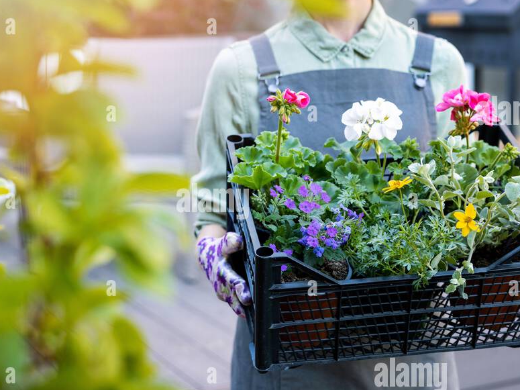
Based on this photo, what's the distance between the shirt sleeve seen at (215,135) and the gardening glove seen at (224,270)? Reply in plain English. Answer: Roughly 34 centimeters.
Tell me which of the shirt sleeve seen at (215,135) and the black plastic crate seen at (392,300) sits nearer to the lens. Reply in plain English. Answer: Pretty sure it's the black plastic crate.
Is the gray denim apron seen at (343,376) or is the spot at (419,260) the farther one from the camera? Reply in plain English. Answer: The gray denim apron seen at (343,376) is farther.
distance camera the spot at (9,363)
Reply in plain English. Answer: 111 centimeters, roughly.
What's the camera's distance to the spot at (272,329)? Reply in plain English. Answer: 175 centimeters.
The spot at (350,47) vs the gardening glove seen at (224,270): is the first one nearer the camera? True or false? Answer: false
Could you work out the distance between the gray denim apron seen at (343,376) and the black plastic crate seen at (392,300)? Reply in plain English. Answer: It comes to 41 centimeters.
